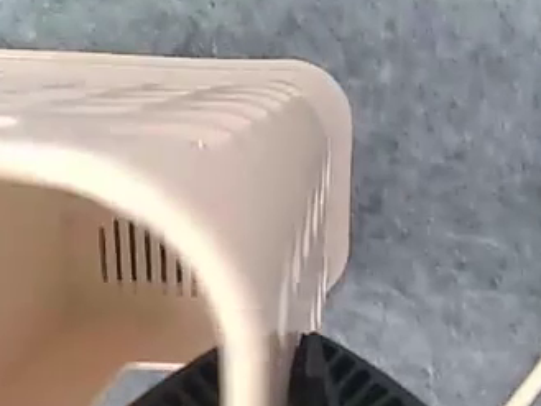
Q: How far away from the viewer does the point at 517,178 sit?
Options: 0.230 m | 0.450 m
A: 0.230 m
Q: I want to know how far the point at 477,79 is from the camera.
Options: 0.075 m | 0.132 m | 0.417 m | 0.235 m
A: 0.235 m
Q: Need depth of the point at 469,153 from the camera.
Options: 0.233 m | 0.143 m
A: 0.233 m
